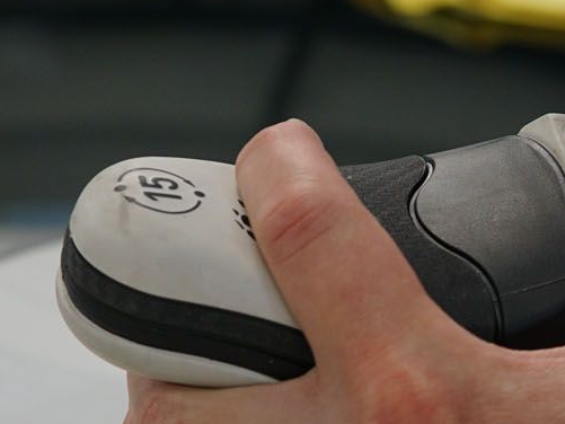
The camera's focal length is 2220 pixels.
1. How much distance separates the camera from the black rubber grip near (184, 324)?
approx. 0.546 m
